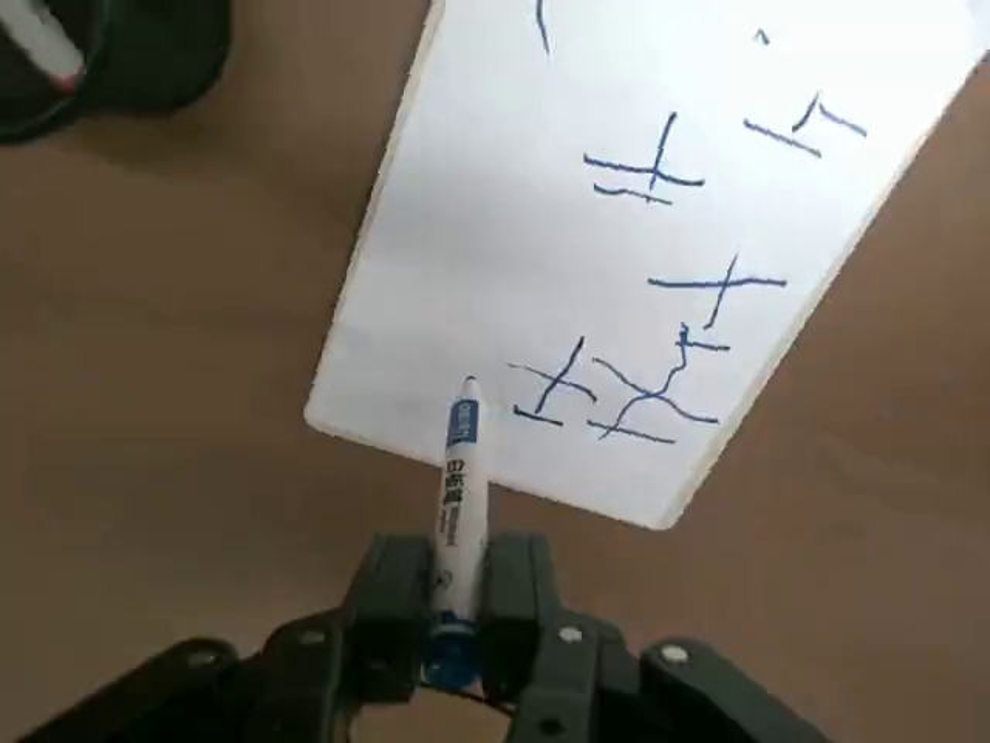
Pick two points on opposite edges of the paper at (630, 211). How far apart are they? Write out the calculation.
True size ≈ 21.8 cm
Opposite edges: (393, 136), (832, 275)
Apparent size = √((832 − 393)² + (275 − 136)²) = 460 px
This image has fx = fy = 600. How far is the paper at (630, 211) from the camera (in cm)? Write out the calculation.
Depth = focal length × true size ÷ apparent size = 600 × 21.8 ÷ 460 = 28.4 cm
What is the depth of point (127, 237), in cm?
26.6
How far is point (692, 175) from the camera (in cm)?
26.7
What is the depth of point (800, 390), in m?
0.32
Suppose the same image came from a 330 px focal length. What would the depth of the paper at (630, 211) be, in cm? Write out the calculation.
Depth = focal length × true size ÷ apparent size = 330 × 21.8 ÷ 460 = 15.6 cm
